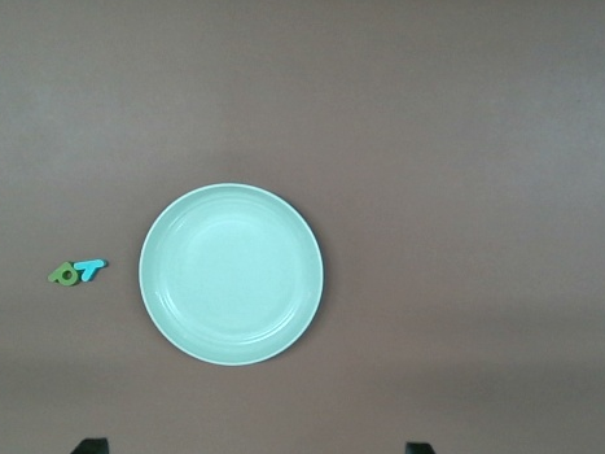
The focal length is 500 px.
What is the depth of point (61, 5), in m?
0.528
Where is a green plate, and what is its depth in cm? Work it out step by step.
Position in the image: (231, 274)
Opposite edges: (139, 274), (324, 274)
Apparent span = 324 − 139 = 185 px
Real span ≈ 20.0 cm
Distance from the camera = focal length × real span / apparent span = 500 × 20.0 / 185 = 54.1 cm
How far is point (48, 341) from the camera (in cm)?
58.4
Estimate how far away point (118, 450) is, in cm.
60.1
